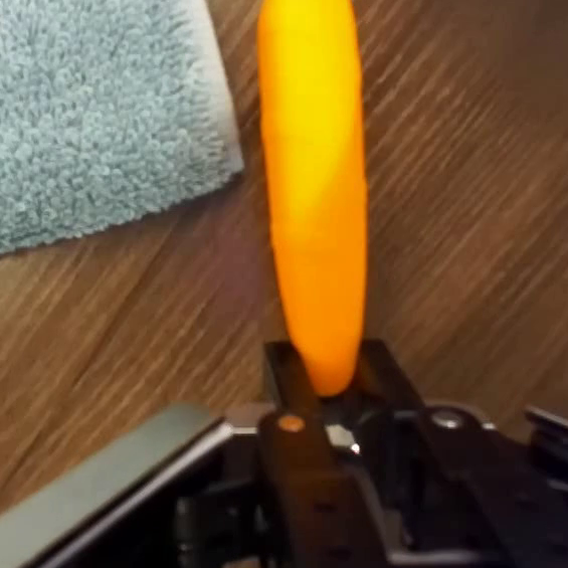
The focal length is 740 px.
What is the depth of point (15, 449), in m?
0.199
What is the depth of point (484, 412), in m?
0.196
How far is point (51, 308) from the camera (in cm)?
19.4
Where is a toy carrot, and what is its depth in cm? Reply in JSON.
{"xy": [314, 151], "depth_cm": 15.5}
